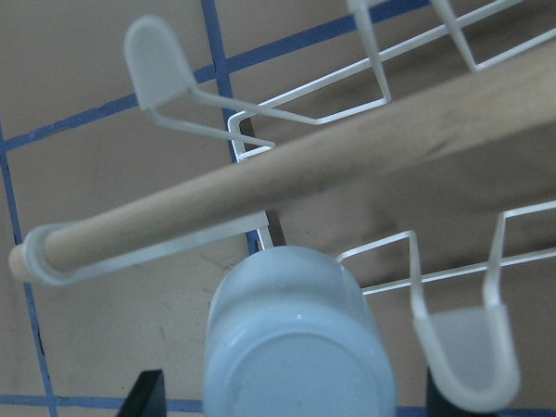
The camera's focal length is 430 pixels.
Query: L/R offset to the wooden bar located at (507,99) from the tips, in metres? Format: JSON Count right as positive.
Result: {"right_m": 0.033}
